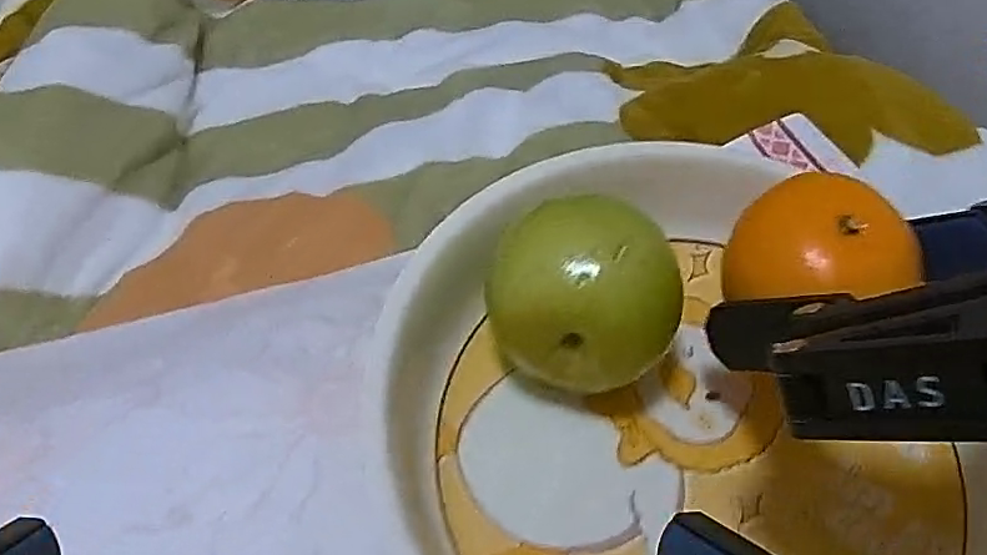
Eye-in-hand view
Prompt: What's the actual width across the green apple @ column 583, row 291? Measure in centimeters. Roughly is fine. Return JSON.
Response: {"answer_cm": 5}

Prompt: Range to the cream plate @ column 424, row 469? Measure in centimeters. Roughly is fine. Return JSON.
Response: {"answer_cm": 24}

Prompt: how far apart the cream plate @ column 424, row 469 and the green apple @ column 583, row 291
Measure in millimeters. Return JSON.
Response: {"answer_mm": 61}

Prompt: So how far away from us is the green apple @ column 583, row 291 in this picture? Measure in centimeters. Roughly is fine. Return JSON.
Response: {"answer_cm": 23}

